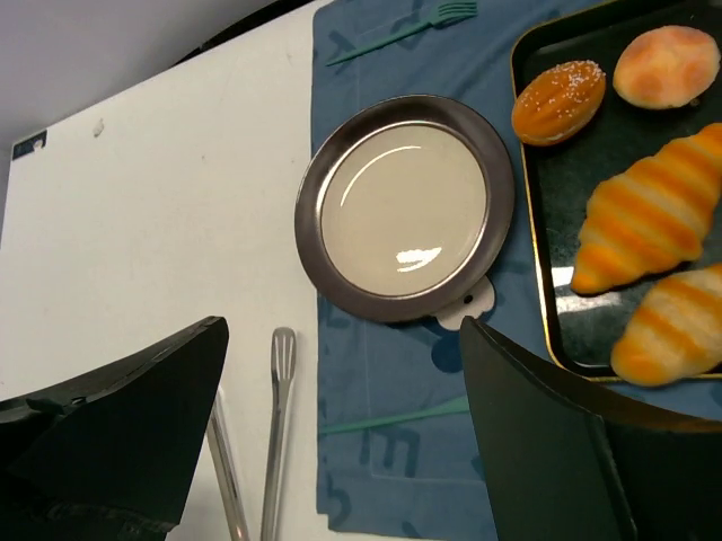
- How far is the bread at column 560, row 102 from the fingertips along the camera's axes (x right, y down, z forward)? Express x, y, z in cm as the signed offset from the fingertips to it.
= (16.4, -15.6, 19.9)
